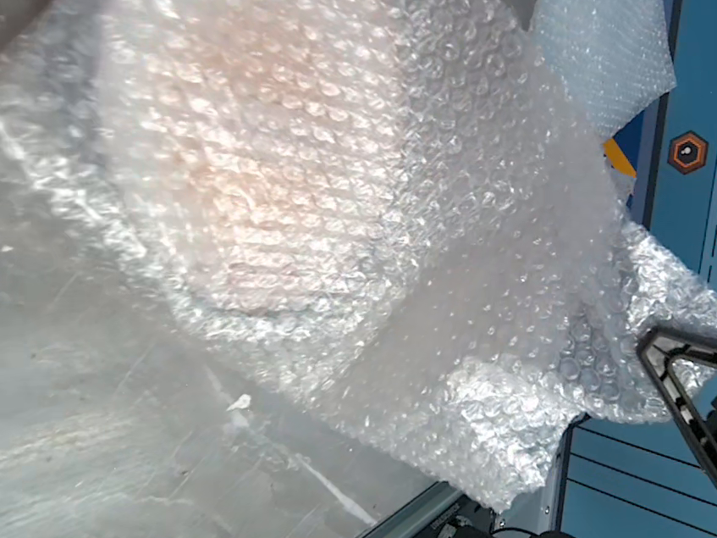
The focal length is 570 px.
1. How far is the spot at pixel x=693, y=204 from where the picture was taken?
599 millimeters
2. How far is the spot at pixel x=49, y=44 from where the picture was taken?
215 millimeters
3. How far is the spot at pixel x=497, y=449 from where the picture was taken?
294 millimeters
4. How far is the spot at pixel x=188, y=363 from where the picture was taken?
278 millimeters
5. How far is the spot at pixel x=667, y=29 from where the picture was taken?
603 millimeters
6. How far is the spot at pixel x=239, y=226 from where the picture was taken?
247 millimeters
